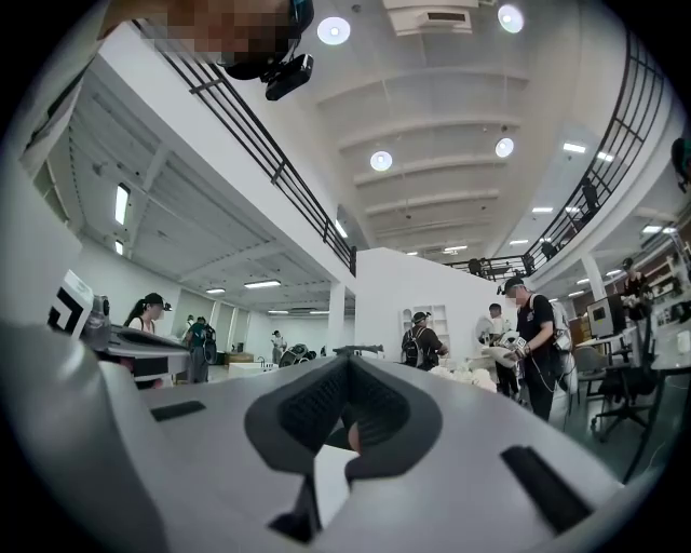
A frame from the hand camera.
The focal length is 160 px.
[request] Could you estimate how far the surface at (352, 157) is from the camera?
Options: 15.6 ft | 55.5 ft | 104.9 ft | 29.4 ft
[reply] 15.6 ft
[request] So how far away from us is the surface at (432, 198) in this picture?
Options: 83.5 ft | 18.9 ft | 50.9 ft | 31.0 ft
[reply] 18.9 ft
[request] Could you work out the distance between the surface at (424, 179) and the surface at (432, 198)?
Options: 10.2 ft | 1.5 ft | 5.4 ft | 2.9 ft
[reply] 2.9 ft
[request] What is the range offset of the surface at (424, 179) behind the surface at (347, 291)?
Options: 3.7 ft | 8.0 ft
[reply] 3.7 ft
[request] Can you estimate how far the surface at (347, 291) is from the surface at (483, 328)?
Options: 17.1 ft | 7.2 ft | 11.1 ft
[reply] 11.1 ft
